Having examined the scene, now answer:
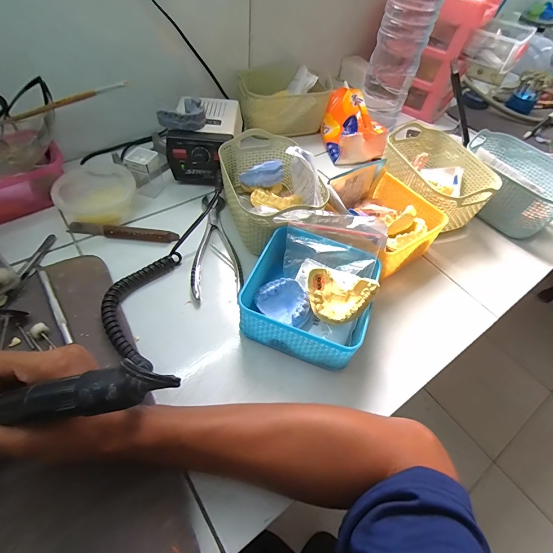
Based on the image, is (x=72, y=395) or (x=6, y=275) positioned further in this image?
(x=6, y=275)

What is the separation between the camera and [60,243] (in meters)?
0.420

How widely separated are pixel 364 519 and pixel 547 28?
55.05 inches

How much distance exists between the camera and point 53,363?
23.6 cm

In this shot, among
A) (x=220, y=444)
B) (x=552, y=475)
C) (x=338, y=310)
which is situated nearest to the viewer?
(x=220, y=444)

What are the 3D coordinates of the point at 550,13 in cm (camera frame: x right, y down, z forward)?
(82.7, -79.3, 96.7)

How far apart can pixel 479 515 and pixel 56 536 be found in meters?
1.332

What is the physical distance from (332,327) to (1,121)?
1.582 feet

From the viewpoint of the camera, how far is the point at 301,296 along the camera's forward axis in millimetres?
350

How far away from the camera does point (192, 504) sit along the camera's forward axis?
0.881ft

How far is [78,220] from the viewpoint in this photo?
17.04 inches

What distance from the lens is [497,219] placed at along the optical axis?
1.631ft

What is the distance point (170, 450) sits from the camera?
0.251 meters

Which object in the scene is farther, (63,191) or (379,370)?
(63,191)

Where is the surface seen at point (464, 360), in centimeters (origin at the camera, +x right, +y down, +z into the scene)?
(76.3, 34.0, 128.6)

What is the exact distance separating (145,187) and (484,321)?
520mm

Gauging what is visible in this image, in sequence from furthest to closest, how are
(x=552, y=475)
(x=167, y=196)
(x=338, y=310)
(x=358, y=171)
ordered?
(x=552, y=475), (x=167, y=196), (x=358, y=171), (x=338, y=310)

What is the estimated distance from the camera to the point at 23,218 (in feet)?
1.444

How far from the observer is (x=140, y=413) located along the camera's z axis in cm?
26.1

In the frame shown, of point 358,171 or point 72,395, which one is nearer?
point 72,395

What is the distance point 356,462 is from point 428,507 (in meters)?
0.051

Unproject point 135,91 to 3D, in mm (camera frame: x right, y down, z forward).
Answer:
(-257, -338, 578)

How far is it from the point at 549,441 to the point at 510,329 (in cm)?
47.1
